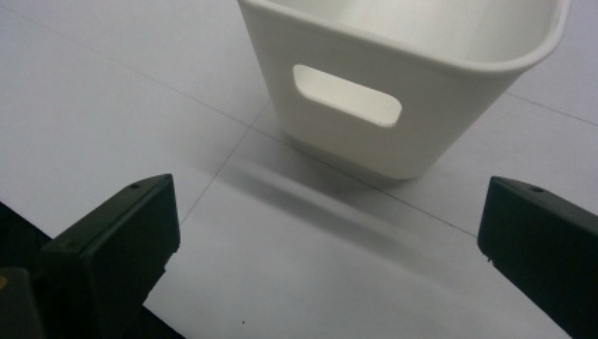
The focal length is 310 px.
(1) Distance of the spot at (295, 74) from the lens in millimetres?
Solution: Around 116 mm.
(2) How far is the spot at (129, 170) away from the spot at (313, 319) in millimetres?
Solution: Around 132 mm.
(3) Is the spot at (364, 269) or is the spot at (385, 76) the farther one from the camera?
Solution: The spot at (364, 269).
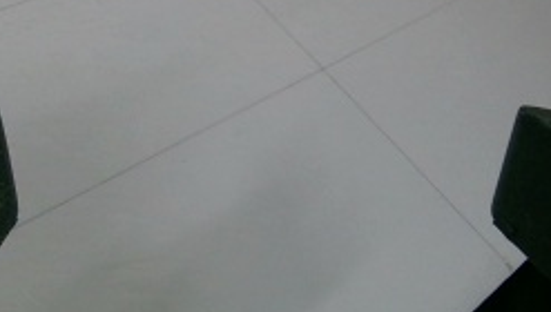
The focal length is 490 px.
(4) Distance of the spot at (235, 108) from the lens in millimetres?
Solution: Around 193 mm.
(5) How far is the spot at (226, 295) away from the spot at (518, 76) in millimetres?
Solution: Around 177 mm.
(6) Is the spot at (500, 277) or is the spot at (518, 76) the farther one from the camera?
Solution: The spot at (518, 76).
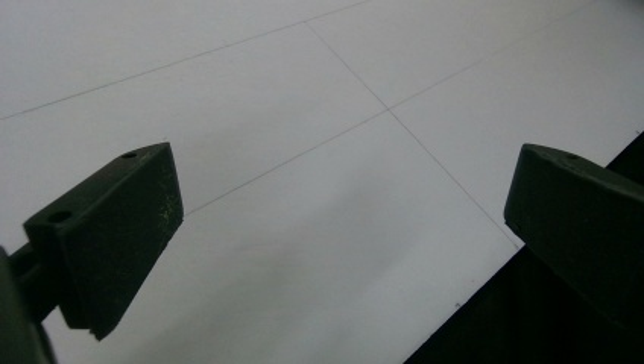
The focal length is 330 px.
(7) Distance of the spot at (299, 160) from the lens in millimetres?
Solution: Around 179 mm.
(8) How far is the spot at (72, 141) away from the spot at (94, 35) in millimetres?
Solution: Around 78 mm.
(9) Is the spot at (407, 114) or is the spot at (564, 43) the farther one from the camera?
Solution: The spot at (564, 43).
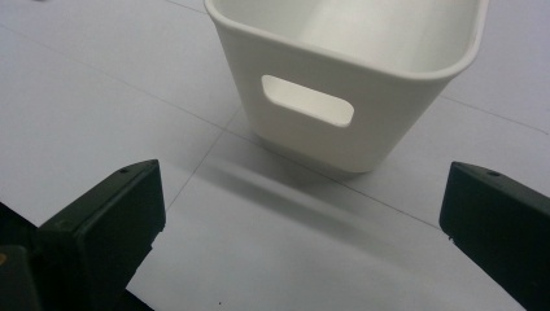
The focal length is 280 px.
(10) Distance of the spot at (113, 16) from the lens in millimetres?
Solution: Around 250 mm.
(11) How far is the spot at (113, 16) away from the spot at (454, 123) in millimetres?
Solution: Around 292 mm.
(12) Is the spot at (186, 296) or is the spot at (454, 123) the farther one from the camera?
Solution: The spot at (454, 123).
